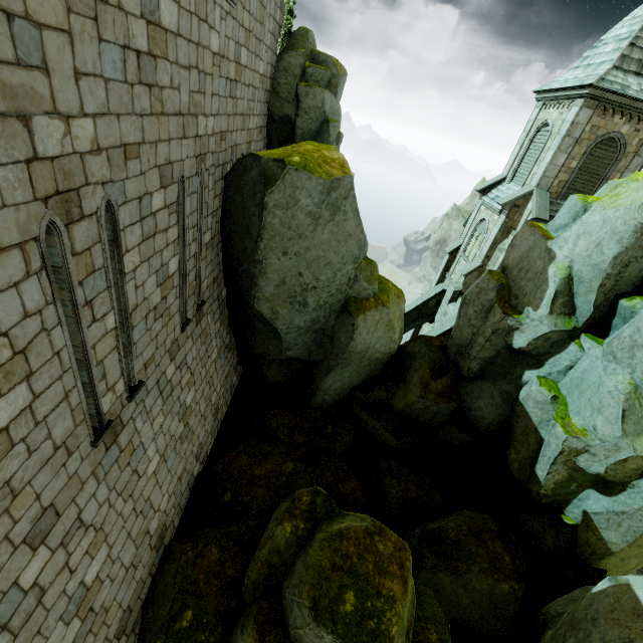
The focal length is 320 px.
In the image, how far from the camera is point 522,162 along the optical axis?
68.4 ft

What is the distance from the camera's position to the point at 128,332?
17.9 feet

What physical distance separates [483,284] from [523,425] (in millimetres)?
4447

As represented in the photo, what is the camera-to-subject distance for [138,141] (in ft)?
14.9

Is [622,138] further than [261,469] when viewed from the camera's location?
Yes

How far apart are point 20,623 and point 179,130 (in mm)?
7475

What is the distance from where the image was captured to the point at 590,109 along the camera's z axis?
16.6m

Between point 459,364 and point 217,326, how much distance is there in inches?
335

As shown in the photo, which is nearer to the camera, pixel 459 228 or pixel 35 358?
pixel 35 358

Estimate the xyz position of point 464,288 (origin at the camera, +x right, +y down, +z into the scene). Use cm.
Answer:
(1002, -229, 2250)

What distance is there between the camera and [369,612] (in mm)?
5562

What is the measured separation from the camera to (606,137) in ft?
56.6

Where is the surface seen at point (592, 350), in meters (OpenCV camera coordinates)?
(7.14, 0.75, 8.48)

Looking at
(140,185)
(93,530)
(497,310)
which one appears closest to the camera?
(140,185)

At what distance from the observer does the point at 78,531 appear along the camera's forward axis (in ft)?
16.4

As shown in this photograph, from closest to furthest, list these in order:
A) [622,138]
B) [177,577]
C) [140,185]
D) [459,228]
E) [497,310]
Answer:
[140,185] → [177,577] → [497,310] → [622,138] → [459,228]

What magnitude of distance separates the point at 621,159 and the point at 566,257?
14934 mm

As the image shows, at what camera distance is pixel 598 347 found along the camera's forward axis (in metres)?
8.36

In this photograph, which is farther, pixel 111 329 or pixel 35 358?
pixel 111 329

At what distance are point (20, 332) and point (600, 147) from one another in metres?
25.0

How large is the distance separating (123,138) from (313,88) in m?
8.74

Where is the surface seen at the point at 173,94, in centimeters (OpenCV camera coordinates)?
(-237, -363, 515)

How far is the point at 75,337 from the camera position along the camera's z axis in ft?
14.0
